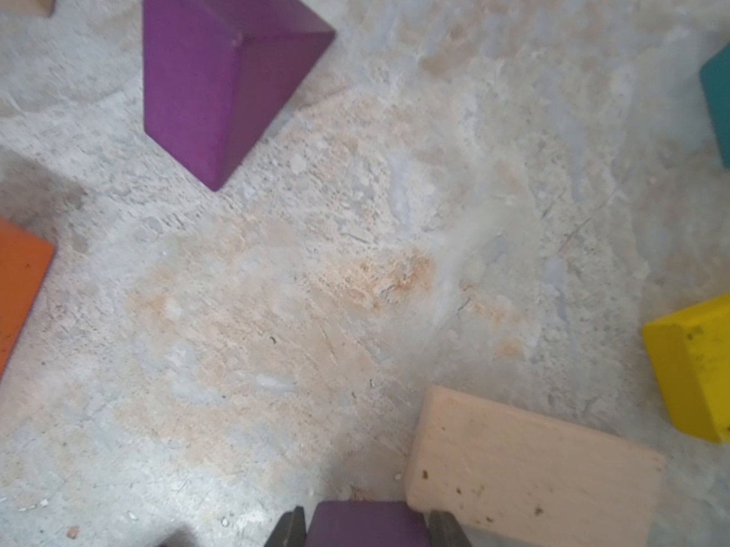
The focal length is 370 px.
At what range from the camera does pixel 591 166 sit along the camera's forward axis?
108 millimetres

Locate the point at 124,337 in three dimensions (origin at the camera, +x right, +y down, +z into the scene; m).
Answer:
(-0.071, 0.018, 0.111)

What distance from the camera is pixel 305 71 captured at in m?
0.113

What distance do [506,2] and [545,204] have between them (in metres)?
0.056

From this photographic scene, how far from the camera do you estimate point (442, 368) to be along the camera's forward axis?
4.15 inches

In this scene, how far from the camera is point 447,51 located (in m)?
0.114

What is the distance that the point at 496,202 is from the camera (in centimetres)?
10.9

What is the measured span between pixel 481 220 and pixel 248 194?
6.9 cm

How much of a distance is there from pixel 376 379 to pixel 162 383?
0.208ft

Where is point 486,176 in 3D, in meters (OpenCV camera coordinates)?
(0.035, -0.026, 0.110)

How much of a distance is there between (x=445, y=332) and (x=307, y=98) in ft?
0.248

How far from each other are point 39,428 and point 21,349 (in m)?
0.023

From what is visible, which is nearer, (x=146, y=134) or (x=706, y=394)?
(x=706, y=394)

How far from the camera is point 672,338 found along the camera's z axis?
0.093 m

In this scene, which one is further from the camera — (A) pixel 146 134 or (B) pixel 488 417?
(A) pixel 146 134

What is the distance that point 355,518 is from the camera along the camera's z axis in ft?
0.294

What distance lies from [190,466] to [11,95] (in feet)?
0.389

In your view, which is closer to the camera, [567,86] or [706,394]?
[706,394]

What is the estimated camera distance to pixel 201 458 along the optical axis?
10.7cm

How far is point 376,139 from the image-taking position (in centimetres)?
11.2

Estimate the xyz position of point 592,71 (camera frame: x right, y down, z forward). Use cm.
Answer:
(6.6, -5.4, 11.1)
